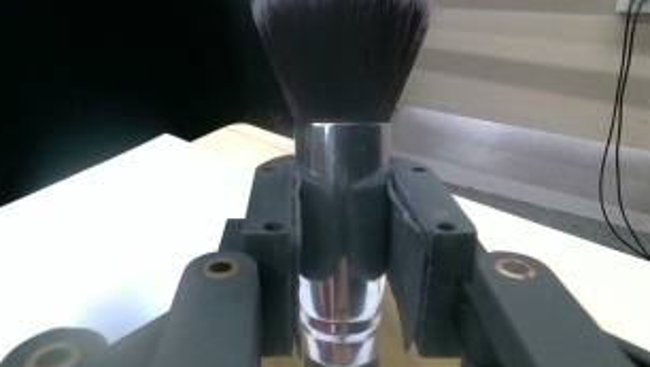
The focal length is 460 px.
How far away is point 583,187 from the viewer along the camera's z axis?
1390mm

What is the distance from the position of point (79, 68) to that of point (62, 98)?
0.283 ft

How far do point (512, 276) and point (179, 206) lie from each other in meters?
0.364

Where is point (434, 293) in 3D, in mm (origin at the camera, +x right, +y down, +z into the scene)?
(17, 17, 75)

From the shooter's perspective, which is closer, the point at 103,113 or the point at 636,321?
the point at 636,321

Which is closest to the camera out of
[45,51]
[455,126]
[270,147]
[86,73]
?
[270,147]

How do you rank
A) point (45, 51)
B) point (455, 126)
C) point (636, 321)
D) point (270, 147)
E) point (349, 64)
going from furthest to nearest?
1. point (455, 126)
2. point (45, 51)
3. point (270, 147)
4. point (636, 321)
5. point (349, 64)

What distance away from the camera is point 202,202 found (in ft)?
1.310

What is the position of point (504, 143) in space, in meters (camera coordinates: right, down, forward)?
(0.578, -0.132, 1.521)

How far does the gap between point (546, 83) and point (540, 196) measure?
386 mm

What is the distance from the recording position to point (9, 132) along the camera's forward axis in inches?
40.91

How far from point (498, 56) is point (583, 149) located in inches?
13.72

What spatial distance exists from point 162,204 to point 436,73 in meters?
1.232

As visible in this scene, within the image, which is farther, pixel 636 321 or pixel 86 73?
pixel 86 73

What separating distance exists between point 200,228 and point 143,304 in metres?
0.082

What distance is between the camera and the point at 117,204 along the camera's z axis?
41.2cm

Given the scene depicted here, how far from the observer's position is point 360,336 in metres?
0.096

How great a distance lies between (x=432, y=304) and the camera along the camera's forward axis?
0.076 metres

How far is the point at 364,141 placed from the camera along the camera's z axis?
0.078 m

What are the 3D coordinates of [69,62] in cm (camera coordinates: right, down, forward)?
(-63.7, -30.2, 109.8)

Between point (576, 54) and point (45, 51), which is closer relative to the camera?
point (45, 51)

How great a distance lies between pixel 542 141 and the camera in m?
1.406

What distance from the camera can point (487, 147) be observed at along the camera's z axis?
1.577 meters
